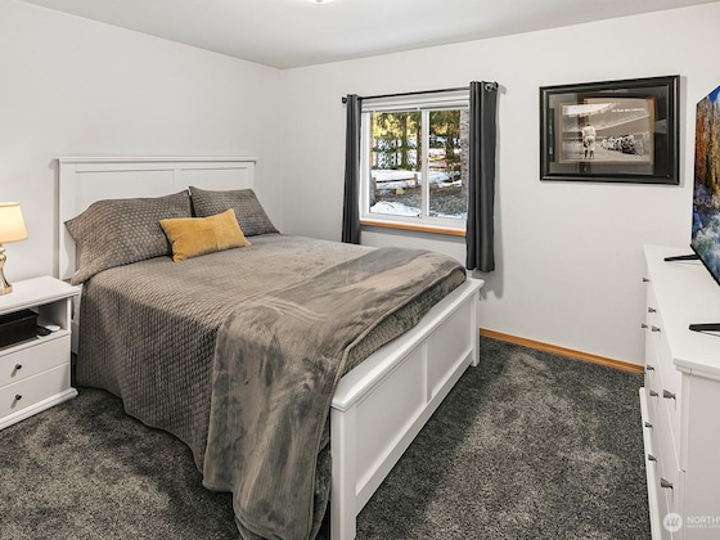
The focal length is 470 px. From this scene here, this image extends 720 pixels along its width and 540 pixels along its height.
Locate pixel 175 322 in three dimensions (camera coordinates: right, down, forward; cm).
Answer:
(-84, 24, 214)

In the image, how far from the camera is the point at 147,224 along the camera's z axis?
3.04m

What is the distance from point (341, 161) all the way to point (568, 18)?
2.08m

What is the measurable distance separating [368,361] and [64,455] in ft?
4.88

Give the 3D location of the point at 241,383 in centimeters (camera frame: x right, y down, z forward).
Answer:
(-46, 44, 182)

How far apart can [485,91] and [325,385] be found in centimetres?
267

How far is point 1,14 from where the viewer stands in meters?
2.60

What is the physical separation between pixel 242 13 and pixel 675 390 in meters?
2.95

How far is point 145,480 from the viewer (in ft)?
6.53

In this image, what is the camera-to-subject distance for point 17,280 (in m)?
2.83

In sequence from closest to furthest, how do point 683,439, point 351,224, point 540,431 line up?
point 683,439
point 540,431
point 351,224

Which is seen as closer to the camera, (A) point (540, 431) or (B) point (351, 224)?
(A) point (540, 431)

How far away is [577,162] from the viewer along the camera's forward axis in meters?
3.23

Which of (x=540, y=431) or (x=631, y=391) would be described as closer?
(x=540, y=431)

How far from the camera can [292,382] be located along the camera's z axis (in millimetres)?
1654

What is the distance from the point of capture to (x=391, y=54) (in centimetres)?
391

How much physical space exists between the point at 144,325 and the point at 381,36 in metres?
2.56

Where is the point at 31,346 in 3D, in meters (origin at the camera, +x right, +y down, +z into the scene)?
(-1.72, 0.40, 2.43)

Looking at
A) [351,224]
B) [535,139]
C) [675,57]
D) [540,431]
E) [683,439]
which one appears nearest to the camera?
[683,439]

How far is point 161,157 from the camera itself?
350 centimetres

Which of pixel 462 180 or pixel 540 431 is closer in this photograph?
pixel 540 431

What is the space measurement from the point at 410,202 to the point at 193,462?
2.82 meters

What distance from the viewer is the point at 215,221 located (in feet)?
10.8
